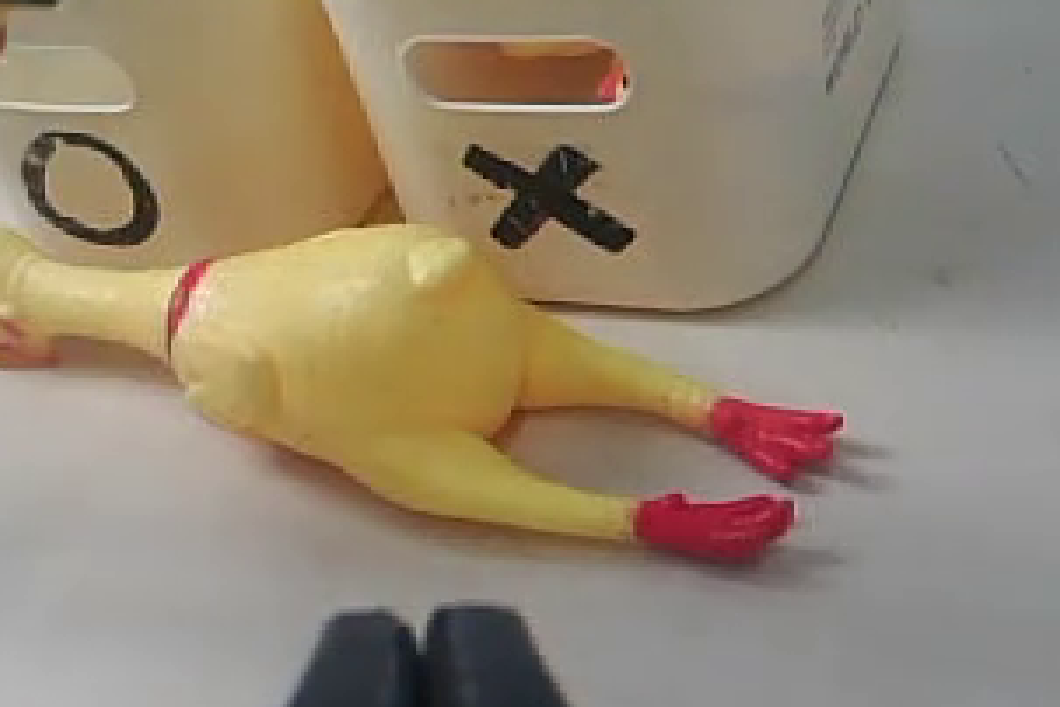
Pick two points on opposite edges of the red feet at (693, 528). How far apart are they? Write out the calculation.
Physical size ≈ 4.5 cm
Edges: (634, 528), (788, 528)
Apparent size = 788 - 634 = 154 px
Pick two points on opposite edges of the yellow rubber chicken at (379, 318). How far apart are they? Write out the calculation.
Physical size ≈ 8.2 cm
Edges: (329, 462), (412, 224)
Apparent size = sqrt((412 - 329)^2 + (462 - 224)^2) = 252 px
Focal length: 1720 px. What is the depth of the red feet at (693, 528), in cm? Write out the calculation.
Distance from the camera = focal length * physical size / apparent size = 1720 * 4.5 / 154 = 50.3 cm
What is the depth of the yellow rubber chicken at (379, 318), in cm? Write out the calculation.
Distance from the camera = focal length * physical size / apparent size = 1720 * 8.2 / 252 = 56.0 cm
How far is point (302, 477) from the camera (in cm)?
58.8
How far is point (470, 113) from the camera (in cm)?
57.4
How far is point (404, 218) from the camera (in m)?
0.682
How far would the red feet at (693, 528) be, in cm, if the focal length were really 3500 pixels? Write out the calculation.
Distance from the camera = focal length * physical size / apparent size = 3500 * 4.5 / 154 = 102.3 cm
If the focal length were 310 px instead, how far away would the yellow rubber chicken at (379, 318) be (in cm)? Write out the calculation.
Distance from the camera = focal length * physical size / apparent size = 310 * 8.2 / 252 = 10.1 cm
